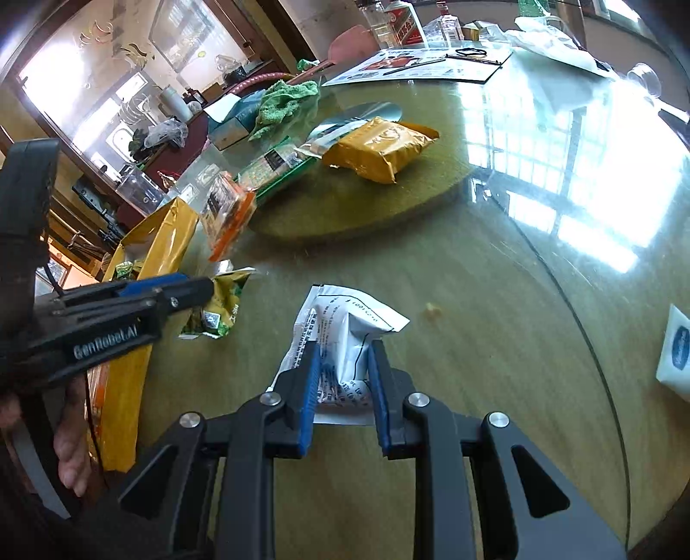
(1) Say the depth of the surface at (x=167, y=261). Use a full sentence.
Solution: The camera's distance to the surface at (x=167, y=261) comes out to 23.2 centimeters.
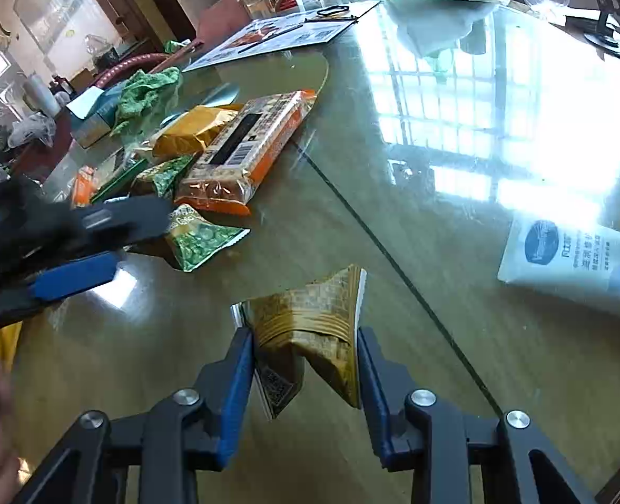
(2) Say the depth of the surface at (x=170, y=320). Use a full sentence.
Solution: The camera's distance to the surface at (x=170, y=320) comes out to 20.6 centimeters.
